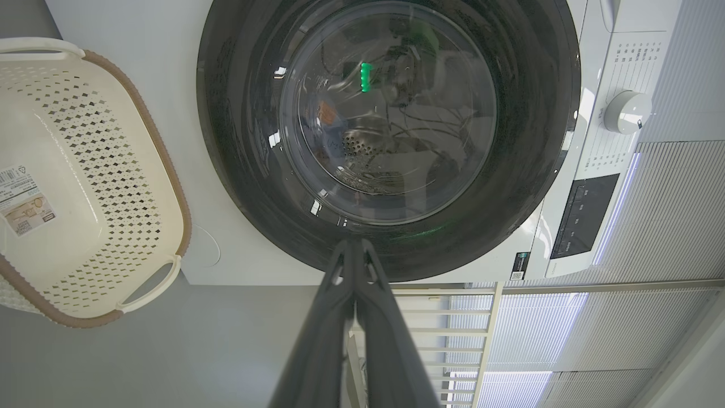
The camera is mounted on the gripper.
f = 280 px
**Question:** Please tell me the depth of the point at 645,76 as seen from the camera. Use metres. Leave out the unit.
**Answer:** 0.315

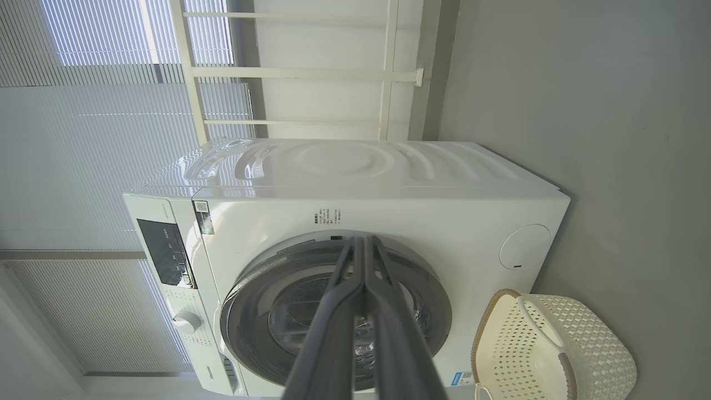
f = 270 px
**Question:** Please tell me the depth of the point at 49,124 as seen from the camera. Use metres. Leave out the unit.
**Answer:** 1.094

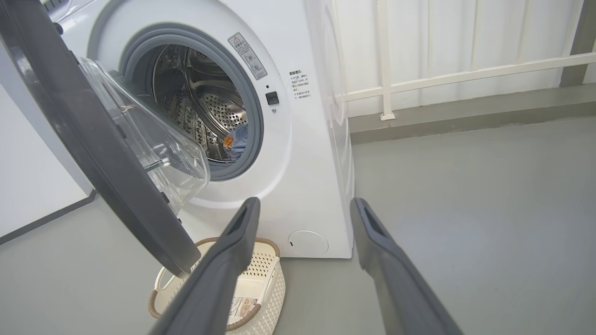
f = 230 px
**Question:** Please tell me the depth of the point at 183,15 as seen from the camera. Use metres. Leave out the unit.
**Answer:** 0.361

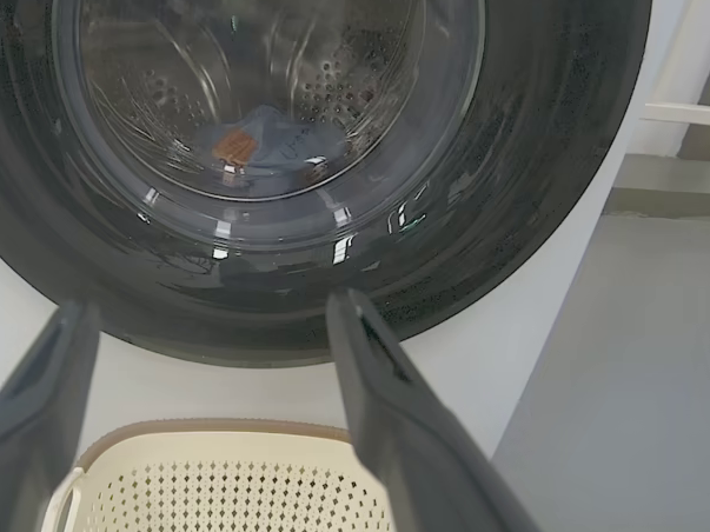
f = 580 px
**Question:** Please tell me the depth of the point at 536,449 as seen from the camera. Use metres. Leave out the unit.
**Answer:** 0.761

